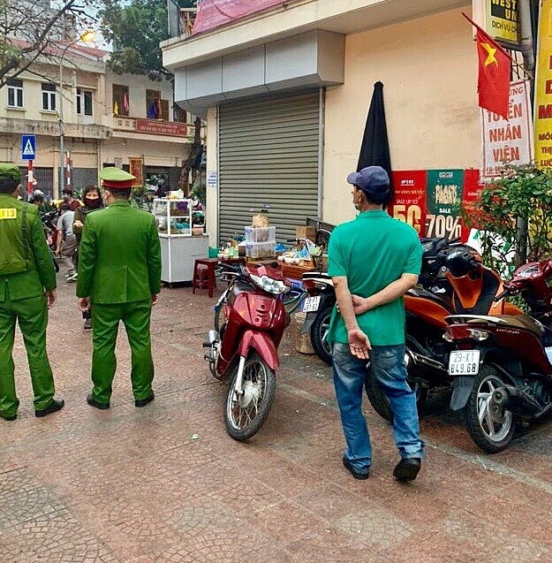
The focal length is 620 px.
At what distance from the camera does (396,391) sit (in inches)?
137

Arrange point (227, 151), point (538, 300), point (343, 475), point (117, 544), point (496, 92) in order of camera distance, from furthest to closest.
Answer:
point (227, 151) → point (496, 92) → point (538, 300) → point (343, 475) → point (117, 544)

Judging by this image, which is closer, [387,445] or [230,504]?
[230,504]

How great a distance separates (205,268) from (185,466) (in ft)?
21.1

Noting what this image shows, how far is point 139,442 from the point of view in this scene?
418cm

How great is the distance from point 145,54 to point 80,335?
77.0 feet

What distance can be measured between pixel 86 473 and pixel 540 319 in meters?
3.37

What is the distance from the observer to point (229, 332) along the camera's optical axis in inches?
177

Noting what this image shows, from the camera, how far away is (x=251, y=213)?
11.6 m

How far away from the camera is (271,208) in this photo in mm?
11042

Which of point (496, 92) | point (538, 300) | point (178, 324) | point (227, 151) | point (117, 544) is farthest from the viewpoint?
point (227, 151)

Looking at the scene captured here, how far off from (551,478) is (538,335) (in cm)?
91

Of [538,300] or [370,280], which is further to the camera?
[538,300]

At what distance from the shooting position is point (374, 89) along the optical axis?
8856 millimetres

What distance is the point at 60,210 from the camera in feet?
46.3

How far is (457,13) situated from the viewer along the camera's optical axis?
7757 mm

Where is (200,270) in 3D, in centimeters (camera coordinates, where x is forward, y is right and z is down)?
(1004, -124, -17)

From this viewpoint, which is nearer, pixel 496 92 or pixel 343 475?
pixel 343 475

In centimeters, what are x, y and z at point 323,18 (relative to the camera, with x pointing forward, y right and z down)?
(853, 67, -367)

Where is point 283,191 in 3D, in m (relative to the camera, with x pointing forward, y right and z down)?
(10.76, 0.14, -1.58)

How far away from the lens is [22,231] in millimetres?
4437

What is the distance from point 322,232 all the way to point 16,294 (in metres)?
4.95

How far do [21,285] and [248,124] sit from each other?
300 inches
